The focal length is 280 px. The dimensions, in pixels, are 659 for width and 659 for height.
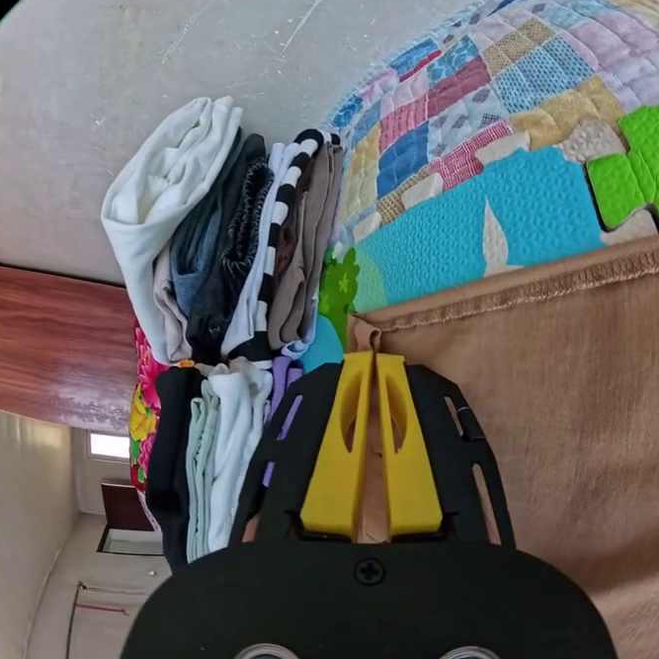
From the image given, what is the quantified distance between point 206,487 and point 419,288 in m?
0.33

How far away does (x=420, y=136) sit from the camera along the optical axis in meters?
0.28

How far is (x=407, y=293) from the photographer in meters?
0.23

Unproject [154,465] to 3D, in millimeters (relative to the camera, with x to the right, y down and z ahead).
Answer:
(-221, 158, 282)

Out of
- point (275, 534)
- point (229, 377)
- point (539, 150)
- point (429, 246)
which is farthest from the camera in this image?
point (229, 377)

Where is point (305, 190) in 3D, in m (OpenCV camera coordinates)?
(-0.045, -0.237, 0.449)

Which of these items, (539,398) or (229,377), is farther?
(229,377)

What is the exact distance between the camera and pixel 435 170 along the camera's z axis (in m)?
0.24

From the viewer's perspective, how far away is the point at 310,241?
40.6 cm

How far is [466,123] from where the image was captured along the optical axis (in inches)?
8.52

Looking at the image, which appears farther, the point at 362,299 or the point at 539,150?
the point at 362,299

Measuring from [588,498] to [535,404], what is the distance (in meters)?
0.06

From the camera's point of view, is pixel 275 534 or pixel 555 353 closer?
pixel 275 534

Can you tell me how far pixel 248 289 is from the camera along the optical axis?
379mm

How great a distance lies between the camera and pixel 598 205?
10.1cm

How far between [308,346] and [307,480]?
12.66 inches

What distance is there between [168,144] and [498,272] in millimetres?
421

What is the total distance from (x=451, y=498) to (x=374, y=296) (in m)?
0.23

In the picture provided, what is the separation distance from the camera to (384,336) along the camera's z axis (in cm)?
24.1

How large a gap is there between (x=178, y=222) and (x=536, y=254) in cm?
34.8

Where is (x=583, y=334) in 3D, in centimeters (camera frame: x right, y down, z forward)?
(12.8, -0.1, 10.3)

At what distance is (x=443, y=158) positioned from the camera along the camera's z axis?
236 mm

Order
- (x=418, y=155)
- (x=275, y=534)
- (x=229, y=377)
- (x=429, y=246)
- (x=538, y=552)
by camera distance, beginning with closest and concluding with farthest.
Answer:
(x=275, y=534) → (x=538, y=552) → (x=429, y=246) → (x=418, y=155) → (x=229, y=377)
